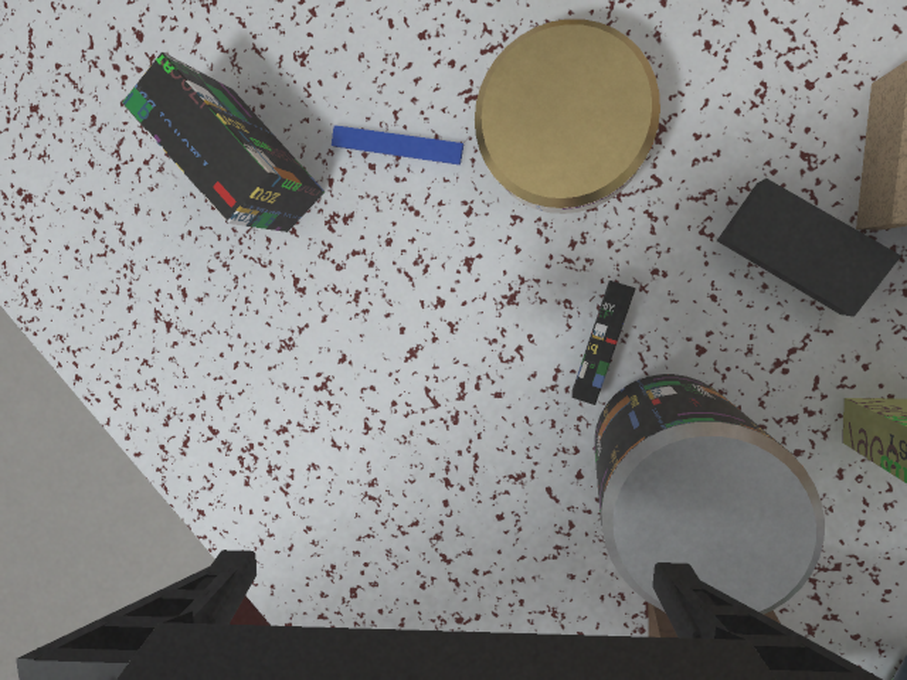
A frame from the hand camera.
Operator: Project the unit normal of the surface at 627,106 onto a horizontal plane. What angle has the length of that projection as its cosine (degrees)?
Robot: 90
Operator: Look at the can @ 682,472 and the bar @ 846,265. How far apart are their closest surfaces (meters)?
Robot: 0.062
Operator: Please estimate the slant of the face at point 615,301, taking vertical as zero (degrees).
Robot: 89
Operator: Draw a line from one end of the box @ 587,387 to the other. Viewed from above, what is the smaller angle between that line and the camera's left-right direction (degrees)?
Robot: 73
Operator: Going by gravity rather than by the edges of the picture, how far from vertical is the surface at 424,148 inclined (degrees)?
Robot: 90
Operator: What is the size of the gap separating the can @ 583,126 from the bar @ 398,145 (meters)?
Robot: 0.011
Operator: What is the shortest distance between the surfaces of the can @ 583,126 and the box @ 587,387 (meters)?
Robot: 0.038
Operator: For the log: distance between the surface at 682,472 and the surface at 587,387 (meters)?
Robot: 0.094
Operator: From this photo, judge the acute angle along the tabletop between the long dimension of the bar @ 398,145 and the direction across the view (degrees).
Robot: 10
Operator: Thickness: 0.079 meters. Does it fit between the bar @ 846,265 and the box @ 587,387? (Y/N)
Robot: N
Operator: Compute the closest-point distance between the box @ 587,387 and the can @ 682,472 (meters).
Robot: 0.007
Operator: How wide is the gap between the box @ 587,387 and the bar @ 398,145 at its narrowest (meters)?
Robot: 0.100
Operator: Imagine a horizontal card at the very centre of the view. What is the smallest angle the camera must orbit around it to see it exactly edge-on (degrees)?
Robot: 77
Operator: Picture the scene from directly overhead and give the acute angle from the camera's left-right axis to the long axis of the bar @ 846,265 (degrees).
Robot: 32
